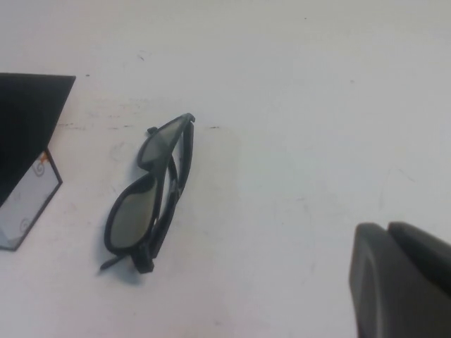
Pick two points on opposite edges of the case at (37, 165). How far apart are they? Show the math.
Physical size ~ 11.9 cm
Endpoints: (37, 74), (37, 219)
Size in pixels = 219 - 74 = 145 px
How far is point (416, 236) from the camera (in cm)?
10.6
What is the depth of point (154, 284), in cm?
26.6
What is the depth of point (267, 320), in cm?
24.5
